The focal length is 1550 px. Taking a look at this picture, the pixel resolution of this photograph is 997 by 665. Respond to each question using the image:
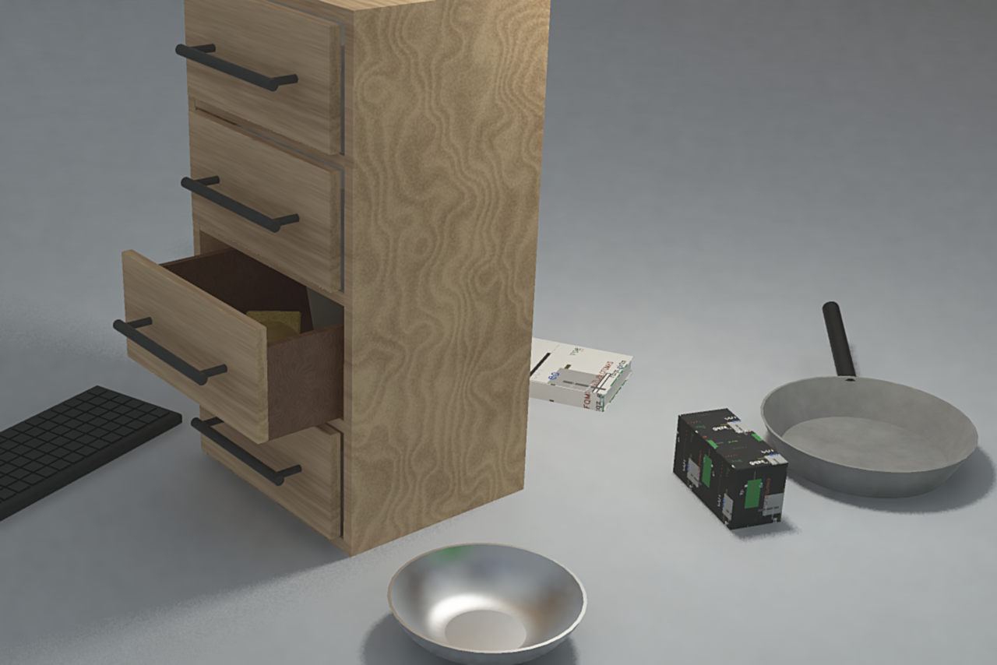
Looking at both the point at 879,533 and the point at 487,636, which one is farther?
the point at 879,533

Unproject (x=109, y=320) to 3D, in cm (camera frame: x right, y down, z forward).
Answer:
(-50.8, -1.6, 202.8)

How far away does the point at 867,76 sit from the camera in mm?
3450

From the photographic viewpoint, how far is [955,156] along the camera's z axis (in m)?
2.894

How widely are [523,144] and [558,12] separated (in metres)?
2.538

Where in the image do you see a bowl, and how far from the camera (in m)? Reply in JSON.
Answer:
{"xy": [487, 603], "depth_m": 1.447}

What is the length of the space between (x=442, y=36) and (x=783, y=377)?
0.772 meters

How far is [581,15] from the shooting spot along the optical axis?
3.931 m

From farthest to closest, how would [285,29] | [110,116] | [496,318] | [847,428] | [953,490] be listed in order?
[110,116] > [847,428] > [953,490] > [496,318] > [285,29]

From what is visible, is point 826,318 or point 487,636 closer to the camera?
point 487,636

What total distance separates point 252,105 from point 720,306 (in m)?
0.915

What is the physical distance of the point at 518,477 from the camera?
1647mm

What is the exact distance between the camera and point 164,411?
5.758ft

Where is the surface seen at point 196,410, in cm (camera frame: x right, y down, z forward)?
(-34.9, 9.1, 179.8)

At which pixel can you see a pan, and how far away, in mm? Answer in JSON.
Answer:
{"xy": [865, 429], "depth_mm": 1817}

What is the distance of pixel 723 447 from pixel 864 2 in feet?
9.579

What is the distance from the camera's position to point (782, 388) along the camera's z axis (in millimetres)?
1817

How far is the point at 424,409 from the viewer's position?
1520 millimetres

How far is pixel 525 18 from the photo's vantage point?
1.440 metres
